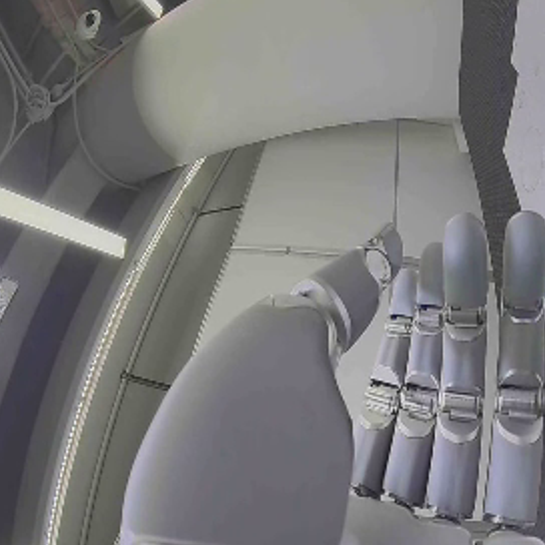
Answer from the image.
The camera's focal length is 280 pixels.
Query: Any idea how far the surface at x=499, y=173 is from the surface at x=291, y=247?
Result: 0.90 m
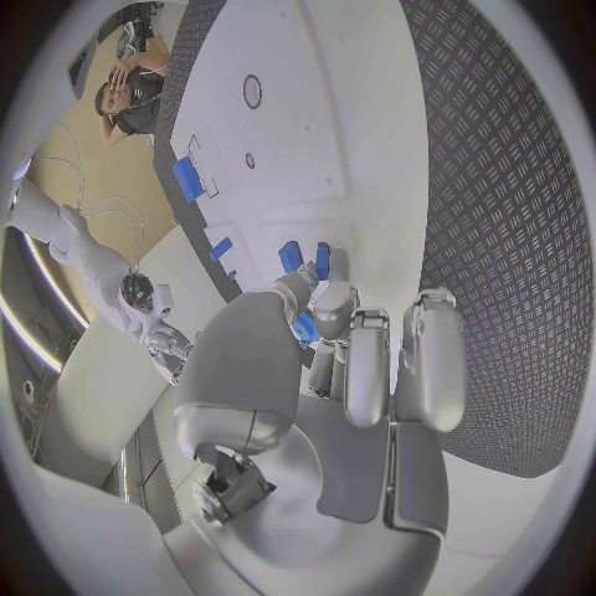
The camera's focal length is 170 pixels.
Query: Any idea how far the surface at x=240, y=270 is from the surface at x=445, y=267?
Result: 0.31 m
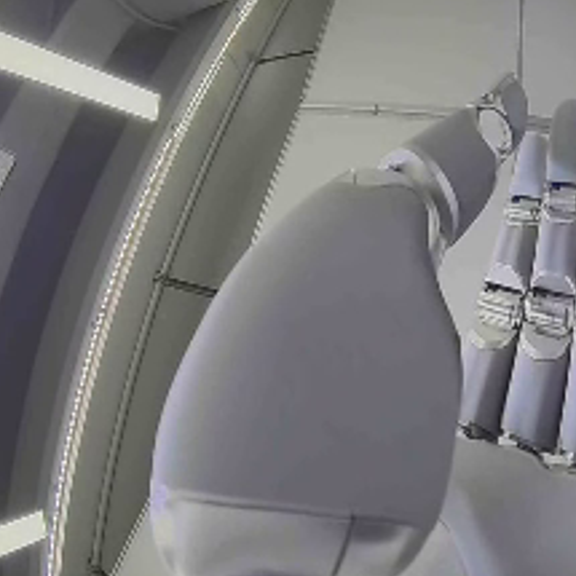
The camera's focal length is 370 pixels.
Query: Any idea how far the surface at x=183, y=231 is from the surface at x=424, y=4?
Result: 1.29 m
